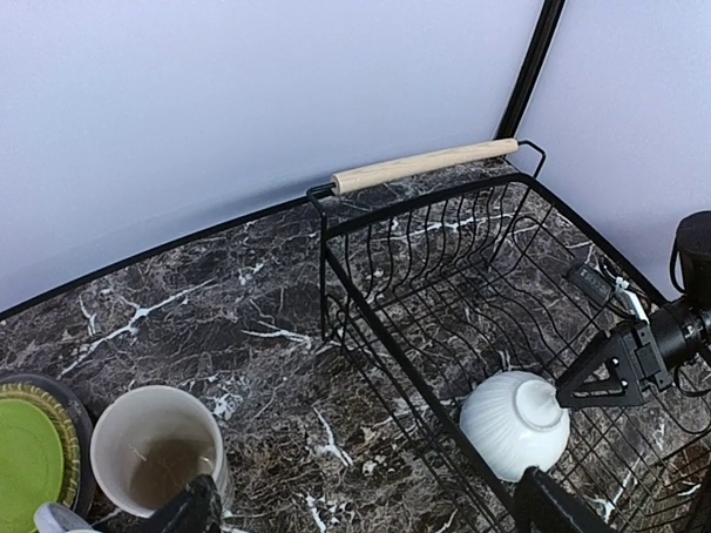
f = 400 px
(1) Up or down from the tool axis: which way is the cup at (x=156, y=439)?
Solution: In the gripper frame, the vertical direction toward the cup at (x=156, y=439) is down.
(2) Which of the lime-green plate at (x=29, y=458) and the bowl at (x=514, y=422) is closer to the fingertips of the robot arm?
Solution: I'd say the bowl.
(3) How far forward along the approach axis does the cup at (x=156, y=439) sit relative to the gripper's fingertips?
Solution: That'd be 14.2 cm.
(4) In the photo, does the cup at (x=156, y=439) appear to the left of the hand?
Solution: yep
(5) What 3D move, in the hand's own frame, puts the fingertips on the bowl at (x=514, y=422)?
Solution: Measured from the fingertips in the end effector's frame, the bowl at (x=514, y=422) lies 13.6 cm right, 16.2 cm down and 19.0 cm forward.
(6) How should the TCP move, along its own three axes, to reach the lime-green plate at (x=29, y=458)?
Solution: You'd move 31.2 cm left, 17.0 cm down and 10.9 cm forward.
